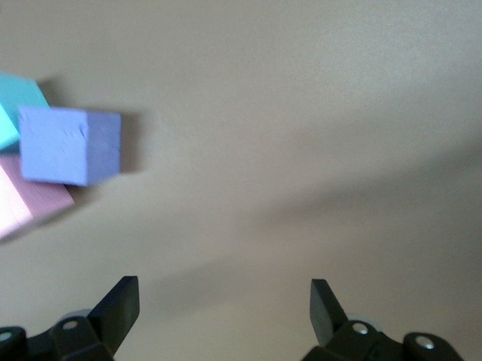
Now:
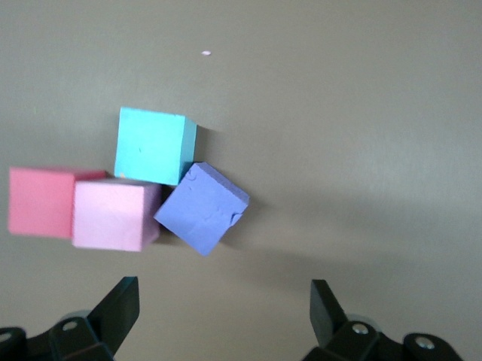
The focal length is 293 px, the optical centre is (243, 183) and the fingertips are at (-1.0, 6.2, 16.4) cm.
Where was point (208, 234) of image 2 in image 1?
[74, 162]
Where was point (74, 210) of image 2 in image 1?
out of view
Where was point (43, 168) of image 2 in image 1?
out of view
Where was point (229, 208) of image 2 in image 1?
[74, 126]
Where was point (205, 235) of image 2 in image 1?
[72, 166]
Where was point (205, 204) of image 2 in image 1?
[53, 136]
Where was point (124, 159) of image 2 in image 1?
out of view
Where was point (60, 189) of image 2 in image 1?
out of view
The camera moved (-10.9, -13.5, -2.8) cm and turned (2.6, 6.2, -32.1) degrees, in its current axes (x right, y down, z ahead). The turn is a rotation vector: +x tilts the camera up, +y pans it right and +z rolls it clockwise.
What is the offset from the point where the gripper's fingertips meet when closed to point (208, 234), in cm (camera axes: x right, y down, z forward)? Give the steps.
Same point in image 1: (74, 162)
Lens distortion: small
Corrected for the turn = (74, 162) rotated by (-2.6, -6.2, 32.1) degrees = (69, 73)
Disparity in y = 73 - 234 = -161 px
Pixels from centre = 73 - 183 = -110 px
Depth = (focal length * move down - pixels from centre * move ahead) / disparity = (293 * (-13.5) - (-110) * (-2.8)) / (-161) = (-3955.5 - 308) / (-161) = -4263.5 / (-161) = 26.5 cm
Right of the camera = (x - centre x) * depth / focal length = (208 - 243) * 26.5 / 293 = -3.2 cm
Down from the camera = (y - centre y) * depth / focal length = (234 - 183) * 26.5 / 293 = 4.6 cm
From the fingertips = (right, down, depth) - fingertips = (-3.2, 4.6, 26.5) - (-1.0, 6.2, 16.4) = (-2.2, -1.6, 10.1) cm
Would the fingertips close on that exact spot? no
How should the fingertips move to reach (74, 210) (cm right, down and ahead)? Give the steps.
Same point in image 1: out of view, so can't triangulate
Depth by eye ~ 26.3 cm
Right of the camera = (x - centre x) * depth / focal length = (74 - 243) * 26.3 / 293 = -15.2 cm
Down from the camera = (y - centre y) * depth / focal length = (210 - 183) * 26.3 / 293 = 2.4 cm
From the fingertips = (right, down, depth) - fingertips = (-15.2, 2.4, 26.3) - (-1.0, 6.2, 16.4) = (-14.2, -3.8, 9.9) cm
Would the fingertips close on that exact spot? no
